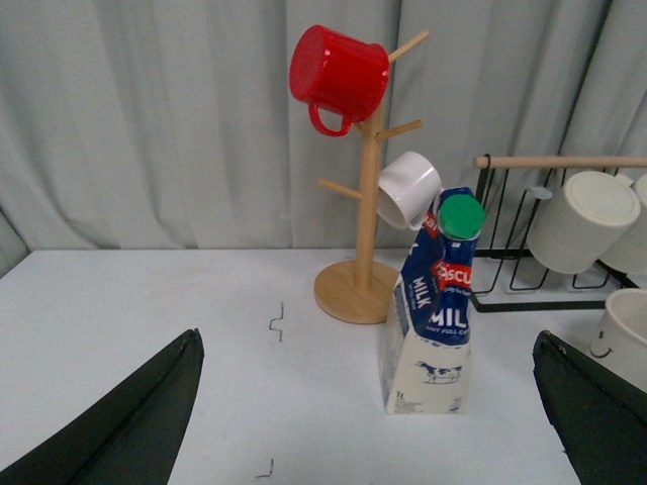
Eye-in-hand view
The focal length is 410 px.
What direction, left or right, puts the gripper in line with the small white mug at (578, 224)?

Right

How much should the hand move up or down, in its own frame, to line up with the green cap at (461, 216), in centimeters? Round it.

Down by 5 centimeters

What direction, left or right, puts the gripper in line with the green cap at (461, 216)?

Right

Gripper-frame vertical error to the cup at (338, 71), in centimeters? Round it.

Up by 3 centimeters

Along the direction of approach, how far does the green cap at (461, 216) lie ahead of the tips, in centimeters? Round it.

17 centimeters

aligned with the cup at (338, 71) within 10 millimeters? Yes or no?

No

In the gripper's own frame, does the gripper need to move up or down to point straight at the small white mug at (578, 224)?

Down

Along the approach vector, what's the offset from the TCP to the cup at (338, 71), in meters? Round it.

0.29 meters

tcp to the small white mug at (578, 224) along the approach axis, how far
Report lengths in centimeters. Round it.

29 centimeters

